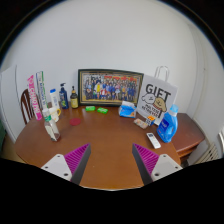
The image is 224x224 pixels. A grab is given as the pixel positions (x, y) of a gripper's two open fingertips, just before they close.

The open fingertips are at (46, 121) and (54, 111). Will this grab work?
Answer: No

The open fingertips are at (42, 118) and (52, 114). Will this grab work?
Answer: Yes

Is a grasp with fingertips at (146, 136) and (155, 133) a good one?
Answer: No

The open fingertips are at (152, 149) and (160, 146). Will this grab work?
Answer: No

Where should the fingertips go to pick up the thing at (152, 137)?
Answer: [[149, 144], [161, 147]]

